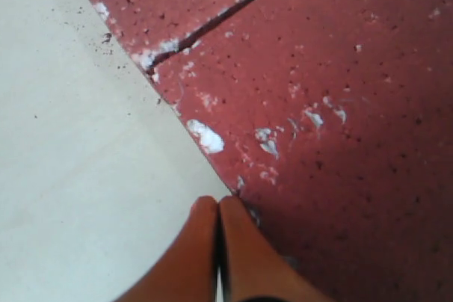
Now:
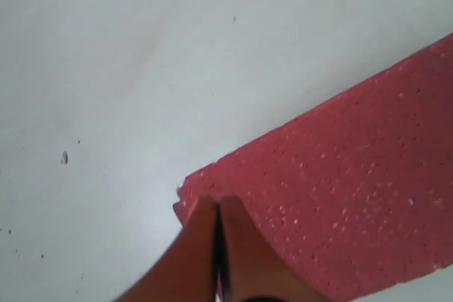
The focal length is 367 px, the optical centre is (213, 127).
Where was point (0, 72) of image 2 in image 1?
out of view
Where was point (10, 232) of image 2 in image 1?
out of view
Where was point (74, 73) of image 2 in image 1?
out of view
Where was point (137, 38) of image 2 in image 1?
out of view
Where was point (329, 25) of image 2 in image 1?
out of view
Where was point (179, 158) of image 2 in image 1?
out of view
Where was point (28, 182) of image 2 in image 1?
out of view
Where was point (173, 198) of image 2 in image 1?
out of view
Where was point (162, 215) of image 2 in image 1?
out of view
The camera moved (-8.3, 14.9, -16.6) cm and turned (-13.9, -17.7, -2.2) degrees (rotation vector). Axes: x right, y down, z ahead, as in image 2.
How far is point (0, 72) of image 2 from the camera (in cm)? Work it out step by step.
In image 1: out of view, so can't triangulate
Estimated depth ~ 49.4 cm
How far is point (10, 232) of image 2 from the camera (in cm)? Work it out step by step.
In image 1: out of view, so can't triangulate
Estimated depth ~ 47.8 cm
